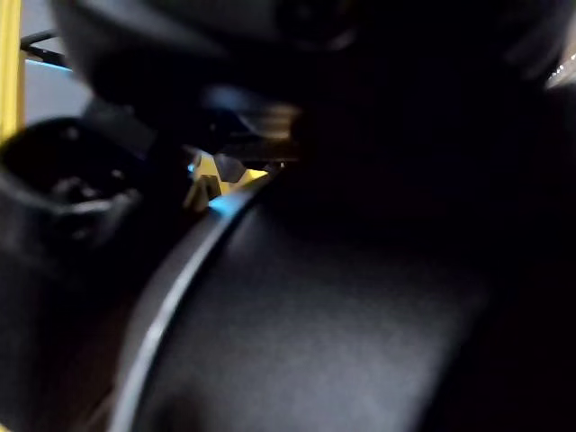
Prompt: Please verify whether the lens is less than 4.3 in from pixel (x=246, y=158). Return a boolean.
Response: True

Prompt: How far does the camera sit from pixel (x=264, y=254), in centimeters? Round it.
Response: Approx. 5 cm.

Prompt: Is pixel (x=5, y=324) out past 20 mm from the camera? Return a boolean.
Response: True

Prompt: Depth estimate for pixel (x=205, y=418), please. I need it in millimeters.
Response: Approx. 60 mm.

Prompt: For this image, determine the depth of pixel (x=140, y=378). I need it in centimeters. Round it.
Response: Approx. 5 cm.

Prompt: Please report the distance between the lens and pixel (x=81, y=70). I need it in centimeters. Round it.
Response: Approx. 5 cm.

